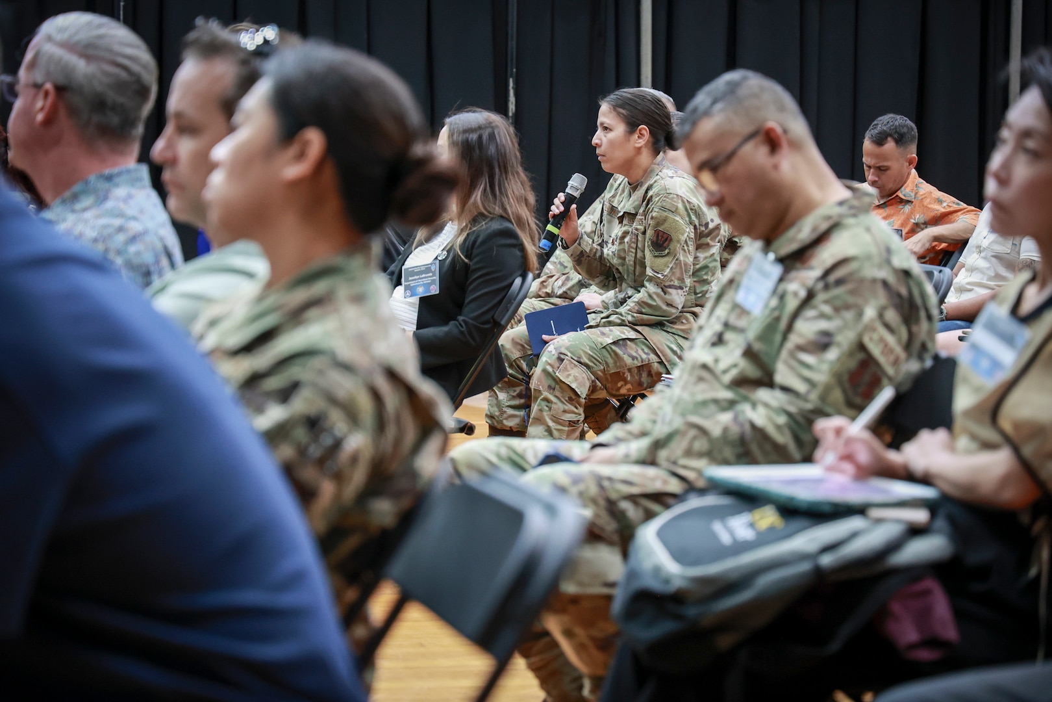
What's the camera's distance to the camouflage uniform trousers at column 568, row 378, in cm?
Looks like 385.1 centimeters.
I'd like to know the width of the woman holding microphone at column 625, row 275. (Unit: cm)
My estimate is 39.4 centimeters.
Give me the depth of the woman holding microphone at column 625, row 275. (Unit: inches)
Depth: 159.7 inches.
